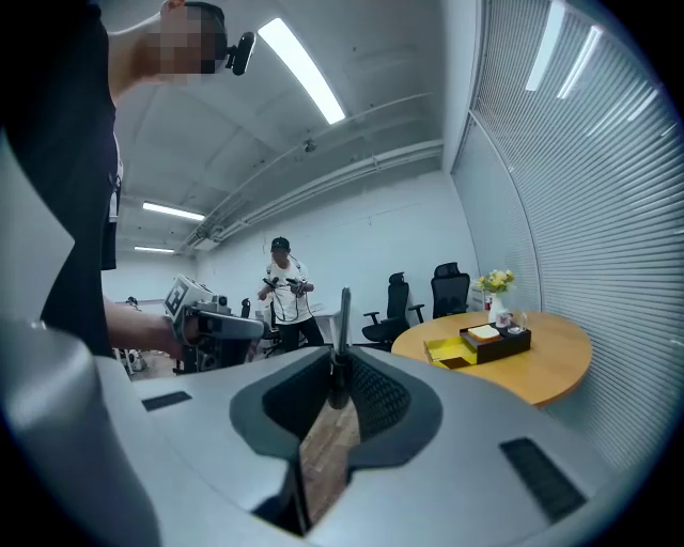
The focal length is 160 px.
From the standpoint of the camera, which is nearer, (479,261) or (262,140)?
(479,261)

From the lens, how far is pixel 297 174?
289.4 centimetres

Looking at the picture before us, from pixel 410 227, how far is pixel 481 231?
3.394 feet

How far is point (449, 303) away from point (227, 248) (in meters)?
5.40

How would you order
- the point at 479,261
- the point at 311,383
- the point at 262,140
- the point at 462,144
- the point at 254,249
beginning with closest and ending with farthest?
the point at 311,383 < the point at 462,144 < the point at 479,261 < the point at 262,140 < the point at 254,249

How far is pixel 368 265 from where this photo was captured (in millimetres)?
2577

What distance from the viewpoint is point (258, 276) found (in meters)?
3.54

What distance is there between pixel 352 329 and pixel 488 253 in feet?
7.38

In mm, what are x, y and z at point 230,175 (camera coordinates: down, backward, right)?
(-1958, -2664, -2359)

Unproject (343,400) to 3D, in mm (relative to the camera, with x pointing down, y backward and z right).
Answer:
(94, -97, 0)

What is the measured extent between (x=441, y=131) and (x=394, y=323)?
261.1 cm

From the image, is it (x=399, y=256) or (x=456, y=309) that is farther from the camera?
(x=399, y=256)

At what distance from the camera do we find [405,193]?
7.825 feet

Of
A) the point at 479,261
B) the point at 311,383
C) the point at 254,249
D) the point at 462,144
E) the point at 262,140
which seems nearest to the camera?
the point at 311,383

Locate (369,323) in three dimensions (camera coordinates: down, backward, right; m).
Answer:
(0.878, -2.532, 0.421)

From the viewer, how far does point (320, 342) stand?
5.594 feet

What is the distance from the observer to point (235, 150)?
7.083 ft

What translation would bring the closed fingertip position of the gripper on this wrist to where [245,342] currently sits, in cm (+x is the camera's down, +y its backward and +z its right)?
(6.4, -11.5, -15.0)

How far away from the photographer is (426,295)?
2208 millimetres

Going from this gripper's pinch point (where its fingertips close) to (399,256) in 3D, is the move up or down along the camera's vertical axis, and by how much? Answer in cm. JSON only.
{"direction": "up", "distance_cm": 24.7}

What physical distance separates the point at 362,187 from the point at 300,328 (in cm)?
247.0

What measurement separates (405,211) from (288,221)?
7.691 feet

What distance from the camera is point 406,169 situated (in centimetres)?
238.0

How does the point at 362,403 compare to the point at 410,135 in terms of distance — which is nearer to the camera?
the point at 362,403

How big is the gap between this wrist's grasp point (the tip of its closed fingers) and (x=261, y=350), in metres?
3.64

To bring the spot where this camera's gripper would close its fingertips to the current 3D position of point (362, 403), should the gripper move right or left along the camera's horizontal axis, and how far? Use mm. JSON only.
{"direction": "right", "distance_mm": 19}

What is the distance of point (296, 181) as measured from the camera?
2884 millimetres
